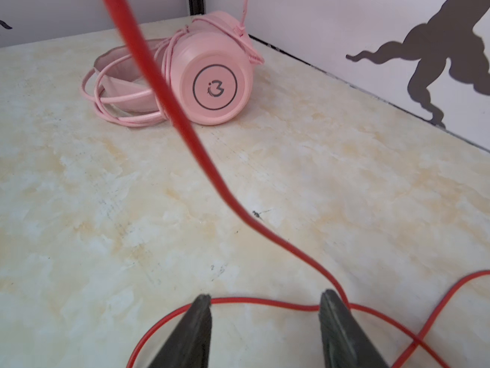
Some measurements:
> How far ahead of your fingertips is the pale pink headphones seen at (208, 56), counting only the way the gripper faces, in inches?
About 8.7 inches
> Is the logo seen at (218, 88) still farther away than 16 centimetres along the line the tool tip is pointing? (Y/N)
Y
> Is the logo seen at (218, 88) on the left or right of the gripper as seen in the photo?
Left
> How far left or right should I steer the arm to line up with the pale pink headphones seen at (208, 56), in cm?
5.5 centimetres to the left
